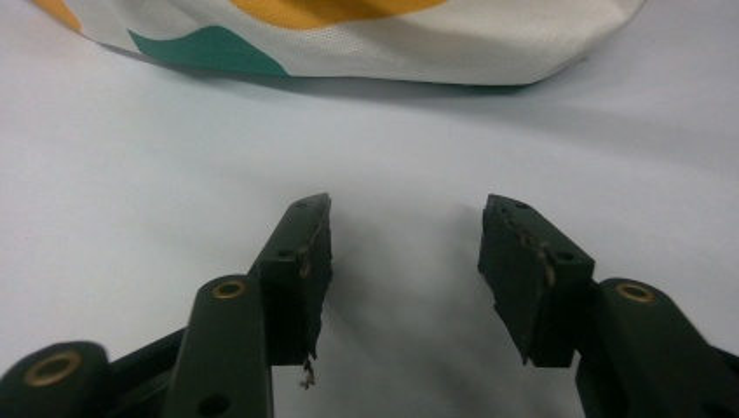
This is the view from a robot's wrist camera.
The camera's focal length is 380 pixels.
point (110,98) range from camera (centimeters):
15.0
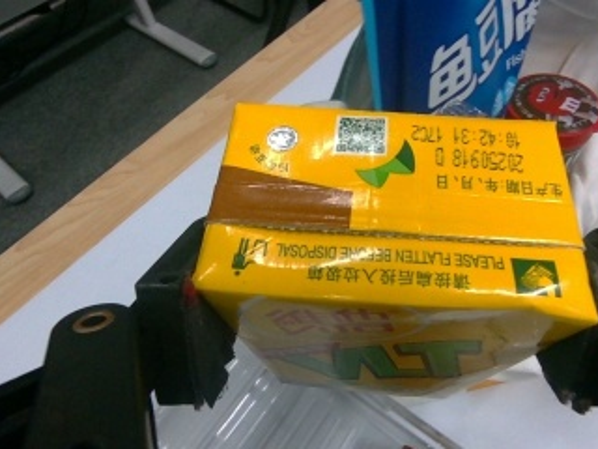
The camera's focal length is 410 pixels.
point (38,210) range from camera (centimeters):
123.2
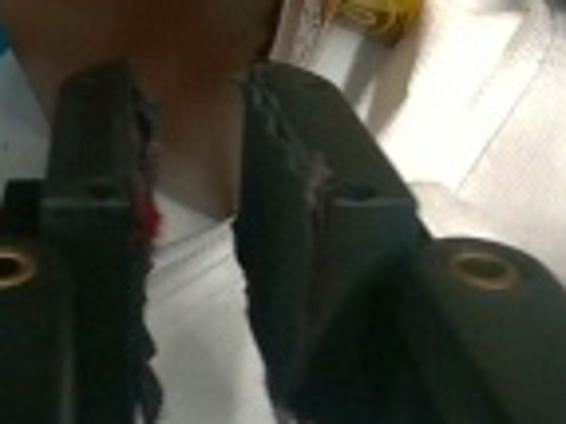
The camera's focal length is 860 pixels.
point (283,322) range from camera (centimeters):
8.7
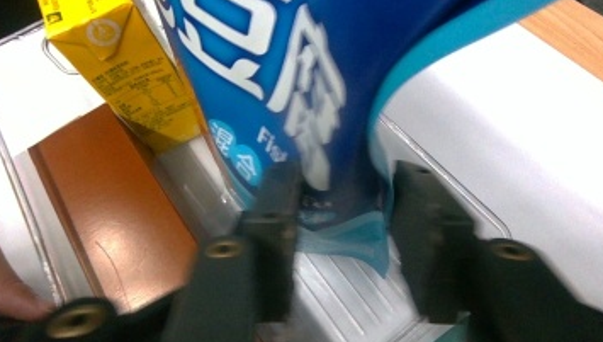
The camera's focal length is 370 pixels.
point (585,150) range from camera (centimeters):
23.3
